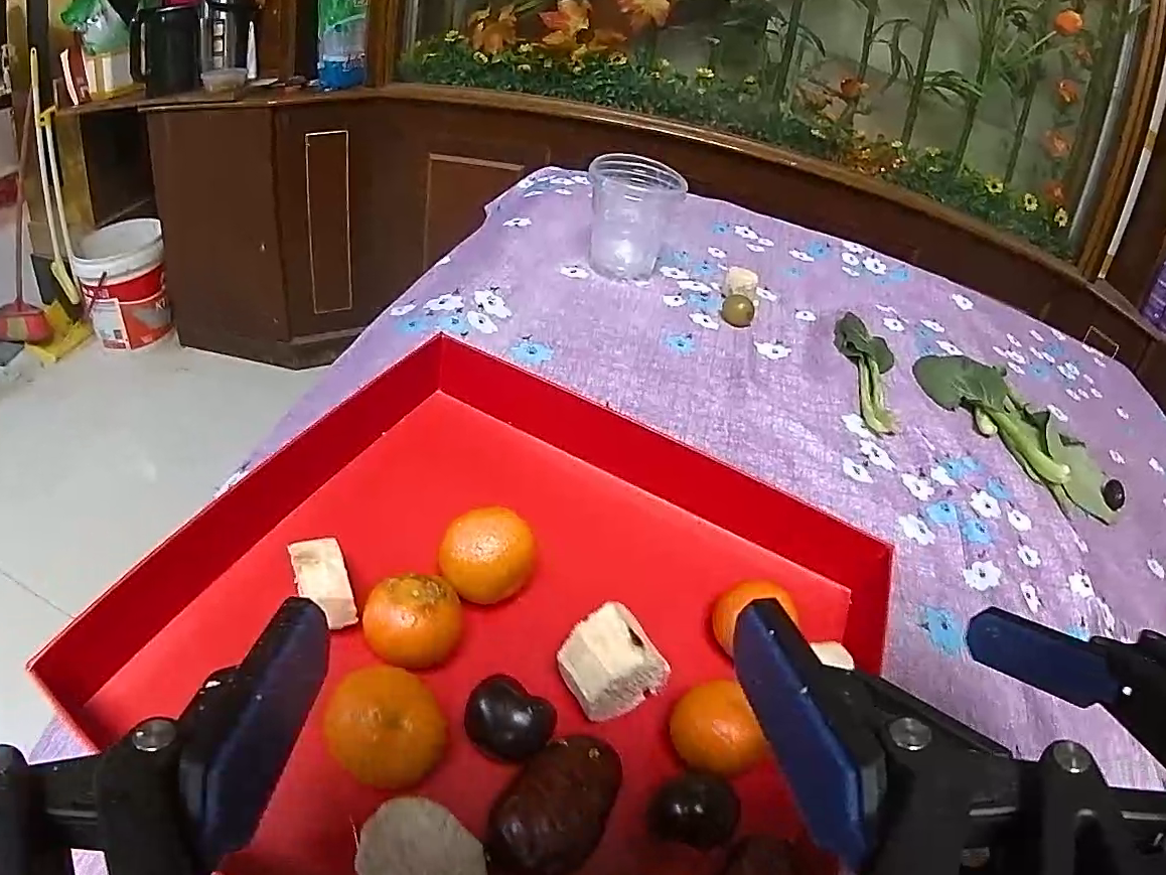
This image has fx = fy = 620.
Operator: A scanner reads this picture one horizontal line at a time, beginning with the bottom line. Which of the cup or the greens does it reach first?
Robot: the greens
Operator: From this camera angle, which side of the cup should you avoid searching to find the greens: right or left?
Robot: left
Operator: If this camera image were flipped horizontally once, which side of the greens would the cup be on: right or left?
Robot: right
